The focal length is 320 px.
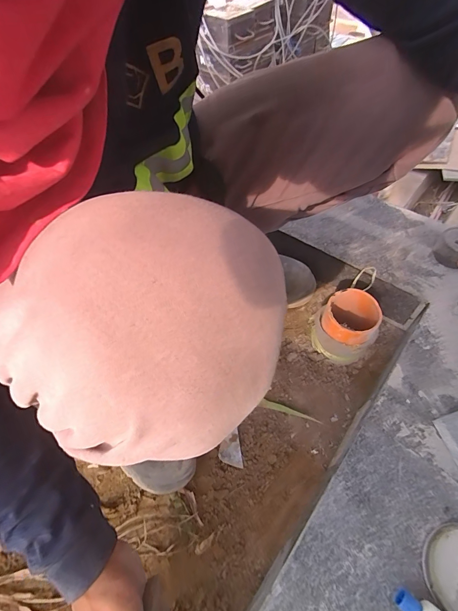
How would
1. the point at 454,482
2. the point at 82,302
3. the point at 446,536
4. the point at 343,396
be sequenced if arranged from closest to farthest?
1. the point at 82,302
2. the point at 446,536
3. the point at 454,482
4. the point at 343,396

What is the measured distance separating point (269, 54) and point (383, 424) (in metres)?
2.477

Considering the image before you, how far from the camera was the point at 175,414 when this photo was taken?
0.116m

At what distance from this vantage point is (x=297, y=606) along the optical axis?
1.025 feet

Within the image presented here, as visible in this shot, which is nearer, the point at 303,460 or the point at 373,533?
the point at 373,533

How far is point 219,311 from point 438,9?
0.288 meters

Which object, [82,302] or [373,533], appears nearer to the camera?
[82,302]

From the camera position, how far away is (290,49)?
2146 millimetres

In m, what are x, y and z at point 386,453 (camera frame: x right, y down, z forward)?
(0.197, 0.184, 0.387)

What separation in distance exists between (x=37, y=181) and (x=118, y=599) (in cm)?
35.8

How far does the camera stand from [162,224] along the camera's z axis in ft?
0.386

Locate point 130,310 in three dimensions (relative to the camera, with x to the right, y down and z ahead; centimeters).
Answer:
(-3.3, 0.2, 11.0)

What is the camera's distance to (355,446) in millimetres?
394

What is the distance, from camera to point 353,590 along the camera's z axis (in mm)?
315

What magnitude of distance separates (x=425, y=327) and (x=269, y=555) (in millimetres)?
397

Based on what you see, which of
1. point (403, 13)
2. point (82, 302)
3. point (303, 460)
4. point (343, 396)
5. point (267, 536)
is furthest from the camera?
point (343, 396)

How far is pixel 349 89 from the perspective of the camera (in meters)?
0.279

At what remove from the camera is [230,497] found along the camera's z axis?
0.460 m

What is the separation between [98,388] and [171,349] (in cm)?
2.9

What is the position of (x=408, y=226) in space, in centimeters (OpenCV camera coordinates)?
(36.0, -15.9, 62.9)

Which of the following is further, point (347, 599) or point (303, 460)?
point (303, 460)

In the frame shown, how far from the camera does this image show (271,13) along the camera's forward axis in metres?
1.917

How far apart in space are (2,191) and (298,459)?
0.483 metres
